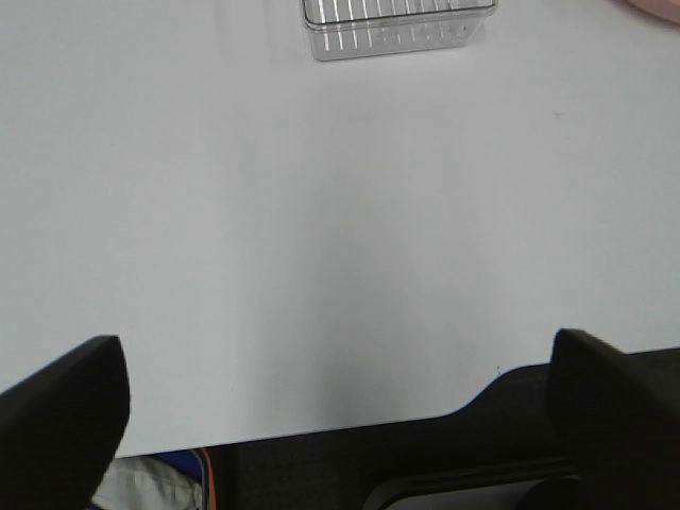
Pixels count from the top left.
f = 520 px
the surface at (645, 476) distance from lens = 89 millimeters
the surface at (309, 307) distance from the surface at (302, 317) = 8 millimeters
distance camera to the surface at (139, 237) = 356 millimeters
